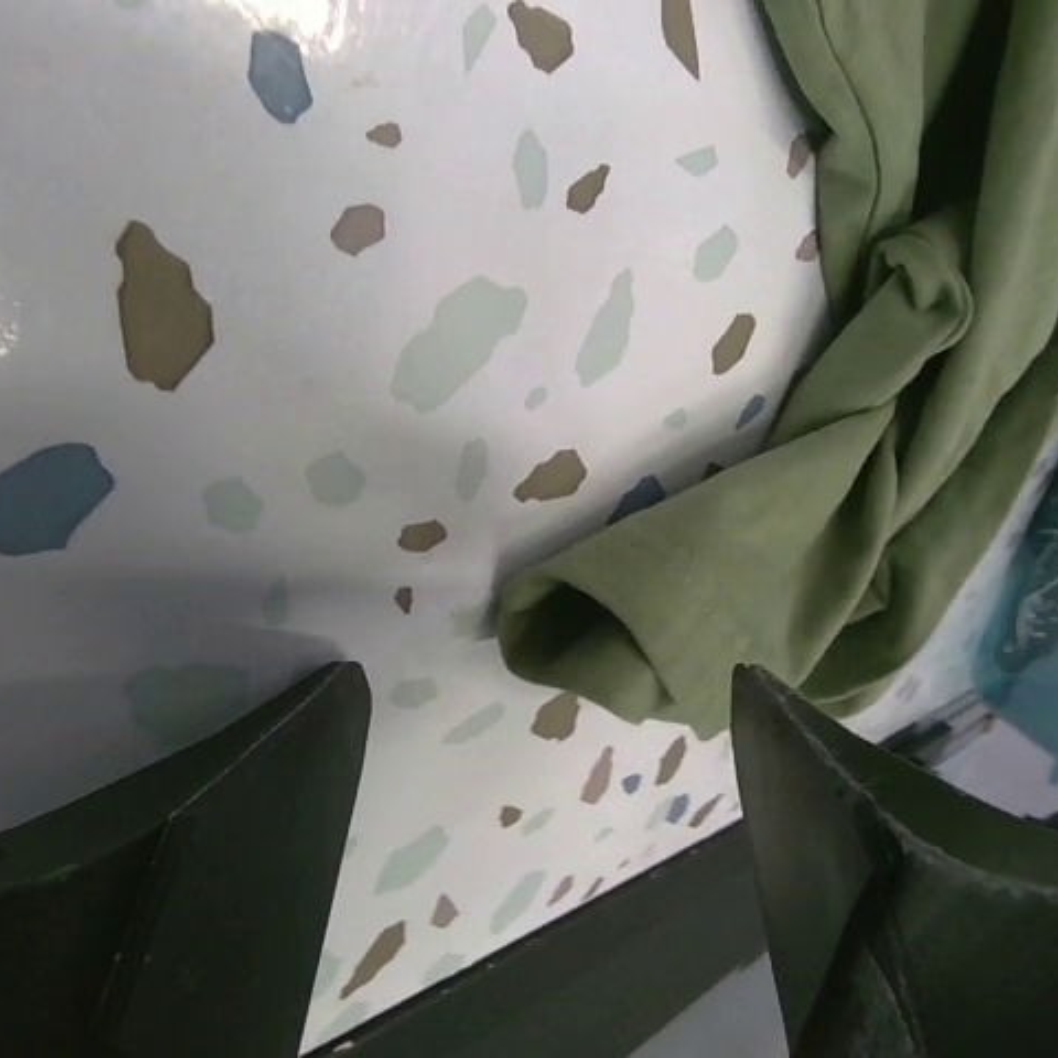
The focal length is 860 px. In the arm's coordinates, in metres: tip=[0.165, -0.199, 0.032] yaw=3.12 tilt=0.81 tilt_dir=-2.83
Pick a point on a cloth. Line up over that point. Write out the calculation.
Cloth: pixel (1050, 199)
Where the gripper would land: (452, 610)
Offset right in the image: about 0.154 m
Offset up in the image: about 0.058 m
Image right, in the arm's axes = (cos(yaw), sin(yaw)) = (cos(3.12), sin(3.12)) = (-1.000, 0.022)
Image up, in the arm's axes = (-sin(yaw), cos(yaw)) = (-0.022, -1.000)
Move = offset right * image right + offset up * image up = 0.154 * (-1.000, 0.022) + 0.058 * (-0.022, -1.000) = (-0.155, -0.055) m
New position = tip + move = (0.165, -0.199) + (-0.155, -0.055) = (0.010, -0.254) m
Length of the move = sqrt((-0.155)^2 + (-0.055)^2) = 0.164 m
Already lined up (within 0.02 m)? 0.164 >= 0.02, so no
